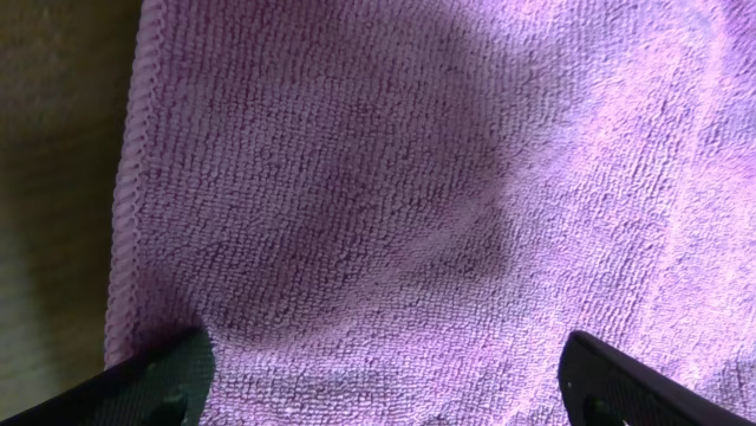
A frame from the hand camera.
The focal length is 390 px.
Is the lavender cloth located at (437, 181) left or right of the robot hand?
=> Right, as far as I can tell.
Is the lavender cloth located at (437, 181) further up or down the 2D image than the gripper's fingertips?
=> The lavender cloth located at (437, 181) is further up in the 2D image.
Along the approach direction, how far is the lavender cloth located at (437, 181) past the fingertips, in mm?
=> Estimated 33 mm.
